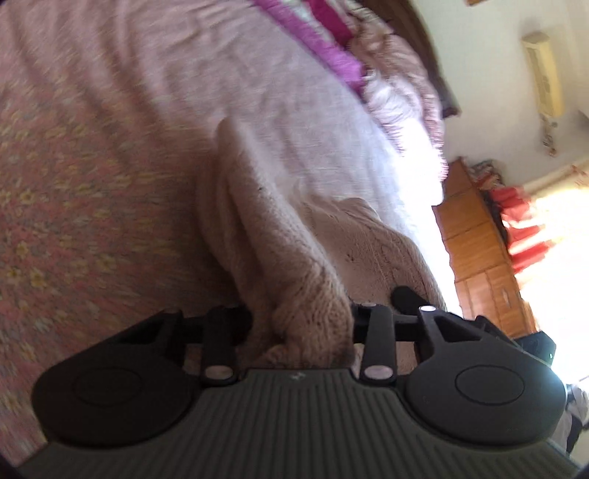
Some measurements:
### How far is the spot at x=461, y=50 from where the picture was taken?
149.9 cm

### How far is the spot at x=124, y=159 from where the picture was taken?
17.1 cm

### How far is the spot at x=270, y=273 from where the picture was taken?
11.3 cm

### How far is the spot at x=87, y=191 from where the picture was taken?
13.9 cm

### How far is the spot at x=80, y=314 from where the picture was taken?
10.9 cm

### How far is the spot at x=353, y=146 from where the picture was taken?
65.1 cm

